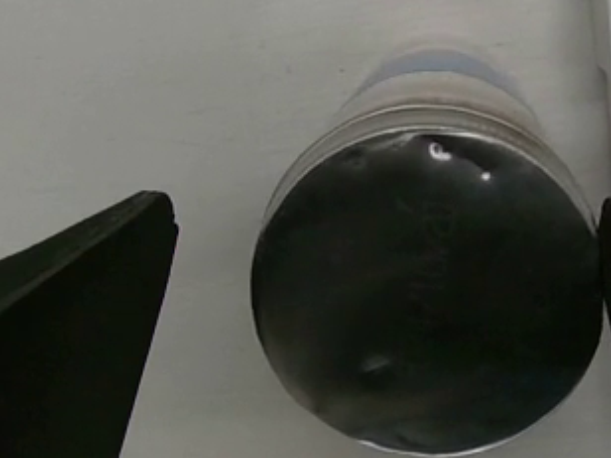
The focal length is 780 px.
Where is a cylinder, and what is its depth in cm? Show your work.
Position in the image: (427, 282)
Opposite edges: (274, 367), (566, 172)
Span in the image = √((566 - 274)² + (367 - 172)²) = 351 px
Actual span ≈ 5.9 cm
Depth = focal length × actual span / span in the image = 780 × 5.9 / 351 = 13.1 cm
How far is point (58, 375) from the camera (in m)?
0.105
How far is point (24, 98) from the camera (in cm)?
27.4
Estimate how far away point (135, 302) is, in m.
0.132
